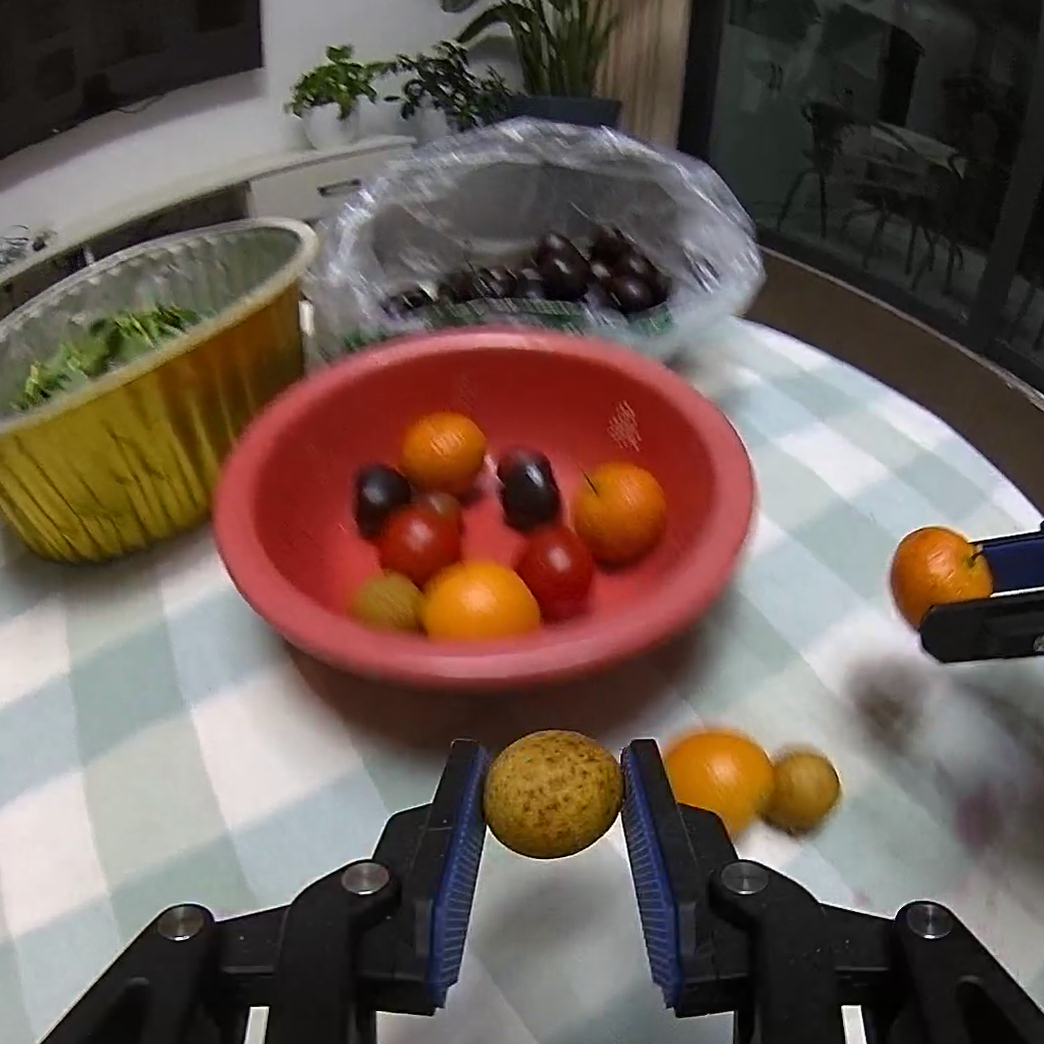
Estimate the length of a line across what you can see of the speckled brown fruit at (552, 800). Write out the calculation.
Real size ≈ 2.5 cm
Endpoints: (552, 729), (552, 859)
Apparent size = 859 − 729 = 130 px
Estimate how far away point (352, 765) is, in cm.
19.7
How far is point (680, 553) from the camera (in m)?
0.226
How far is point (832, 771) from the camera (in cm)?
18.1
